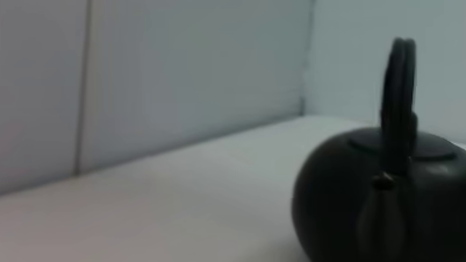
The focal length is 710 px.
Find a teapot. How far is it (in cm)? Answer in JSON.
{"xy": [396, 213], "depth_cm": 39.8}
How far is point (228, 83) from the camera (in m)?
0.814
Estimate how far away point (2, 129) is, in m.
0.556
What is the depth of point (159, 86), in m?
0.710
